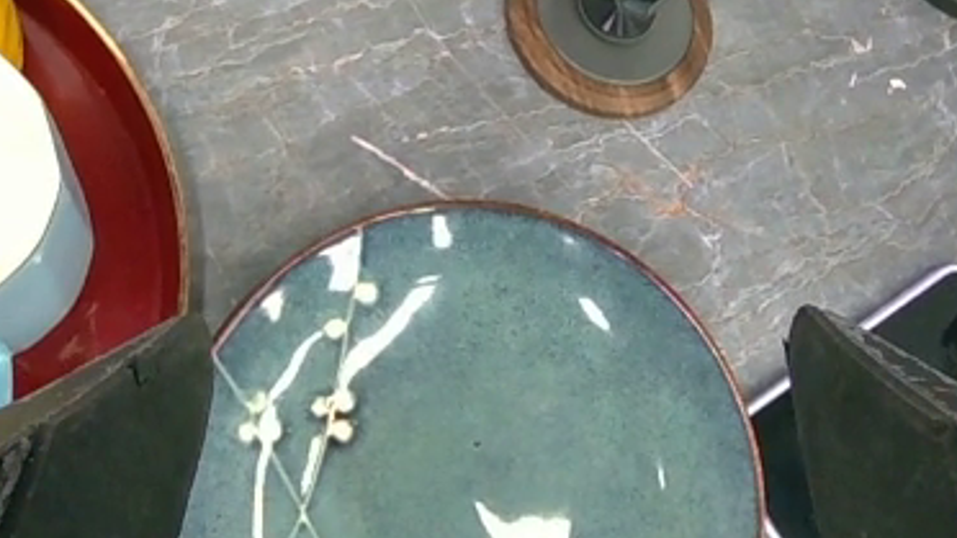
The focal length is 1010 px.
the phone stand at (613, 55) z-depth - 428 mm
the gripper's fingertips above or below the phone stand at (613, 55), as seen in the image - below
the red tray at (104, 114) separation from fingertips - 273 mm
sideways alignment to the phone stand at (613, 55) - right: 45 mm
